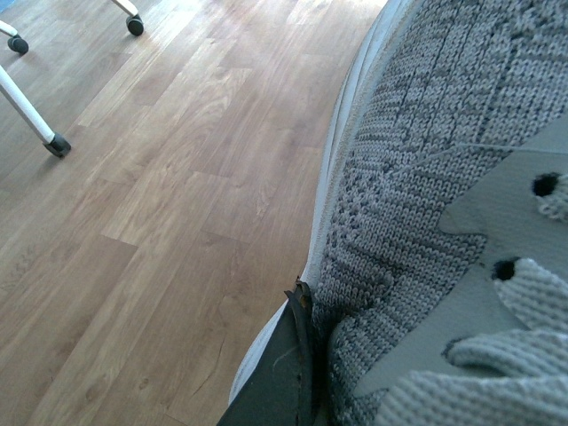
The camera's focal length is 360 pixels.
For this photo, is the point at <24, 170> or the point at <517, 20> closer to the camera? In the comparison between the point at <24, 170> and the point at <517, 20>, the closer to the camera is the point at <517, 20>.
The point at <140, 13> vs the point at <317, 365>: is the first one farther from the camera? Reply YES or NO. YES
Camera distance of the point at <114, 66>? Relative to the camera, the point at <114, 66> sits at a depth of 1.138 m.
What's the range from the camera to the point at <464, 108>? The depth at the point at <464, 108> is 0.070 m.
So how far away from us is the point at <319, 18> in this picture? The camera sees the point at <319, 18> at a depth of 1.015 m.
How far are the point at <464, 108> and the point at <140, 13> from each other? The vector from the point at <464, 108> to the point at <140, 13> has a length of 1.557 m.
